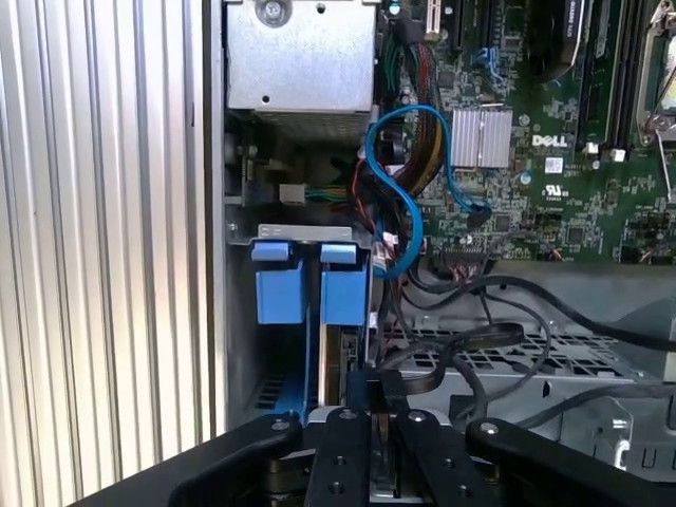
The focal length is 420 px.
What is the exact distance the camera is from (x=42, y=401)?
15.33 inches

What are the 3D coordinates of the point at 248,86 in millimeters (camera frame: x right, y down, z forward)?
(-39, -74, 178)

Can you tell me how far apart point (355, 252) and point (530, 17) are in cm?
23.6

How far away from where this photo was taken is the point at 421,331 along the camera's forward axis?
0.341 metres

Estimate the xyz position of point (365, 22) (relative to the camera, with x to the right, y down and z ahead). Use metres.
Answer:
(0.011, -0.098, 0.173)

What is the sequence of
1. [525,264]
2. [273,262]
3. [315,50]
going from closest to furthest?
[315,50] → [273,262] → [525,264]

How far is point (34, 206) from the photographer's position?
1.175 feet

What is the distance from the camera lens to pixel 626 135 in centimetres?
29.7

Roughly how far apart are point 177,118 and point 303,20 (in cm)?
20.8

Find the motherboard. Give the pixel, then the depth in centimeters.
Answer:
(548, 157), 31.5 centimeters

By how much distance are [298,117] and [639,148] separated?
27.2cm

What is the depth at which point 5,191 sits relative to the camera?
1.173 ft

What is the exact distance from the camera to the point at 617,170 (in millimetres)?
315

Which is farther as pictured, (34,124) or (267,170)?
(34,124)

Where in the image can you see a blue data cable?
(396, 189)

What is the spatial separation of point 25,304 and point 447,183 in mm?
385

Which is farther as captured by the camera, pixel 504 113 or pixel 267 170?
pixel 504 113

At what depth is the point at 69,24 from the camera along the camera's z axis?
333mm

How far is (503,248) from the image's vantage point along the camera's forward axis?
0.327 m
